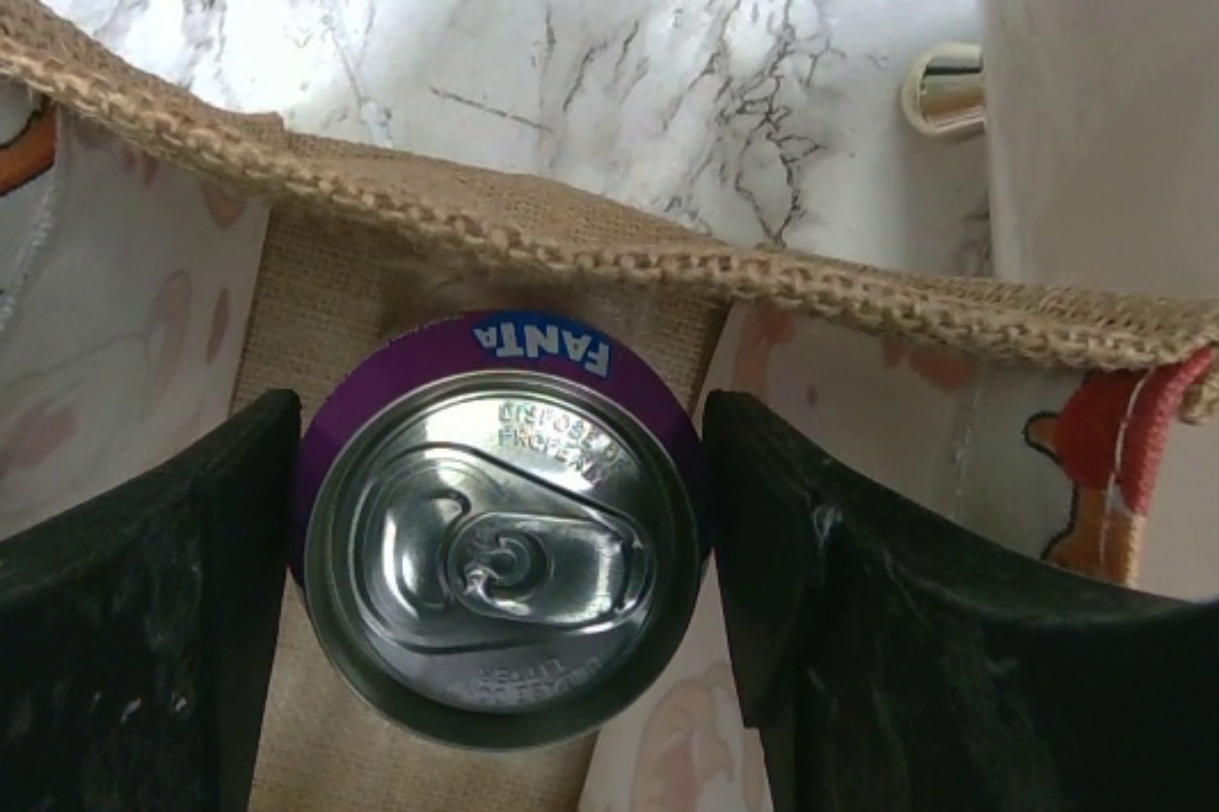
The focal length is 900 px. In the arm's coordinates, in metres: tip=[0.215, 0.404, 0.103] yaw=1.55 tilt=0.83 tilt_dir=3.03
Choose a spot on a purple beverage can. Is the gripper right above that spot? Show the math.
Purple beverage can: pixel (502, 550)
Spot straight below the gripper: (507, 407)
Gap right in the picture ≈ -0.004 m
Gap up in the picture ≈ -0.011 m
Picture right, in the arm's axes = (cos(yaw), sin(yaw)) = (cos(1.55), sin(1.55)) = (0.021, 1.000)
Picture up, in the arm's axes = (-sin(yaw), cos(yaw)) = (-1.000, 0.021)
Move = gap right · picture right + gap up · picture up = -0.004 · (0.021, 1.000) + (-0.011) · (-1.000, 0.021) = (0.011, -0.004) m
Goal = tip + move = (0.215, 0.404) + (0.011, -0.004) = (0.226, 0.400) m
Distance to move = √(0.011² + (-0.004)²) = 0.012 m
Lined up (within 0.02 m)? 0.012 < 0.02, so yes
